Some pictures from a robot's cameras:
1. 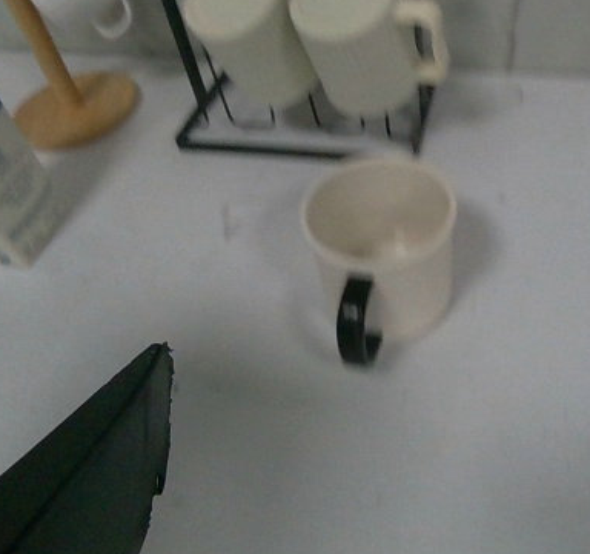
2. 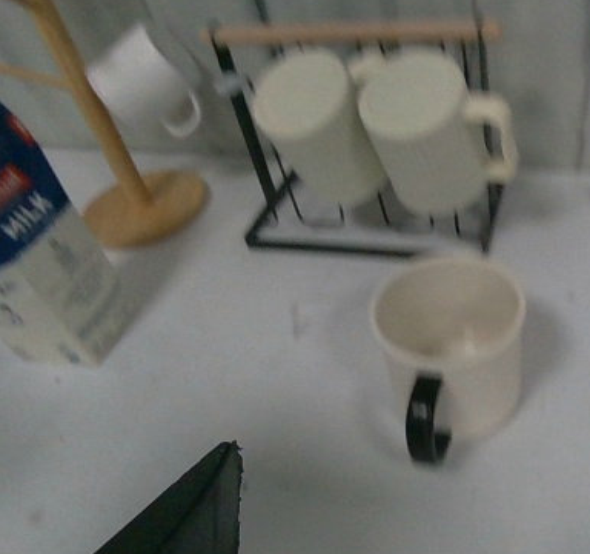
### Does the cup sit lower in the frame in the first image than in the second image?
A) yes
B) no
B)

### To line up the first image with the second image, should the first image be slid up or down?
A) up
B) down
B)

